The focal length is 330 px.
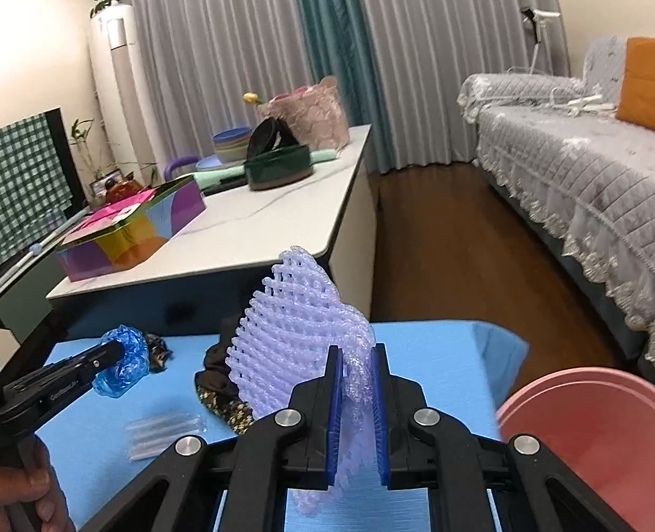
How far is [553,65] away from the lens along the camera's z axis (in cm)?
140.3

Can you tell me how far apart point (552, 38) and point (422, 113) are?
1103mm

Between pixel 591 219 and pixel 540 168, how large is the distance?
297 millimetres

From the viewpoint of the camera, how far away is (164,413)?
304mm

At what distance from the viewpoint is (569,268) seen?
677 millimetres

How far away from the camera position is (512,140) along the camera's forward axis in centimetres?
94.6

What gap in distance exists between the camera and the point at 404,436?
2.83 inches

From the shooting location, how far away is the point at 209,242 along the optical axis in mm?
431

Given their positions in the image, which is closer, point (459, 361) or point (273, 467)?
point (273, 467)

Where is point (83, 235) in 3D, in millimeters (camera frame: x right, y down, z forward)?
(-405, -54, 425)

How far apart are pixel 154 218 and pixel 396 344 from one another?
1.345 feet

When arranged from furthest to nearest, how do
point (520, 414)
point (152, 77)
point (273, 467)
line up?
point (152, 77), point (520, 414), point (273, 467)

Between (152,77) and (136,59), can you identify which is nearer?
(136,59)

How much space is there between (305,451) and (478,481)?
41mm

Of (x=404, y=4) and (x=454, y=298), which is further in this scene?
(x=404, y=4)

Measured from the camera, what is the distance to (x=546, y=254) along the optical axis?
89.1 centimetres

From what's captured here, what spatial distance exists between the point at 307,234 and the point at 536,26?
2.076m

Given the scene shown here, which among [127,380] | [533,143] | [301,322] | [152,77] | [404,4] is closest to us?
[301,322]

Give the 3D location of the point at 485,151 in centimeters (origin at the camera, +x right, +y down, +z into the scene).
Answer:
(71.3, -53.6, 130.0)

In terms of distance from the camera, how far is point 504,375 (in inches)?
13.74

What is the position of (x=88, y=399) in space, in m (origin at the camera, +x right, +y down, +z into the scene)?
(-0.349, 0.183, 0.342)

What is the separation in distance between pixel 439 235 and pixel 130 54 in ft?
7.078

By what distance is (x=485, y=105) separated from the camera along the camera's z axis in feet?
4.188
